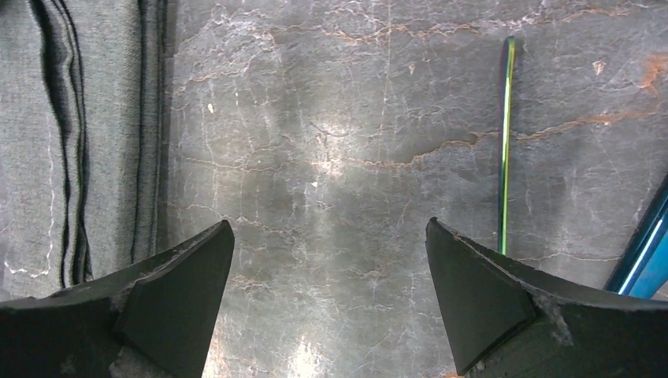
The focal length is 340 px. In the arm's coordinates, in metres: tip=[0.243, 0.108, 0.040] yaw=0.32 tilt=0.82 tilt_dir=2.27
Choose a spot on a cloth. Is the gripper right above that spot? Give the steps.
Cloth: at (82, 46)
Spot straight below the gripper: (352, 213)
Offset right in the image: about -0.189 m
Offset up in the image: about 0.101 m
Image right, in the arm's axes = (cos(yaw), sin(yaw)) = (cos(0.32), sin(0.32)) = (0.949, 0.315)
Image up, in the arm's axes = (-sin(yaw), cos(yaw)) = (-0.315, 0.949)
Move = offset right * image right + offset up * image up = -0.189 * (0.949, 0.315) + 0.101 * (-0.315, 0.949) = (-0.211, 0.036) m
New position = tip + move = (0.243, 0.108) + (-0.211, 0.036) = (0.032, 0.144) m
Length of the move = sqrt((-0.211)^2 + 0.036^2) = 0.214 m
Lined up (within 0.02 m)? 0.214 >= 0.02, so no
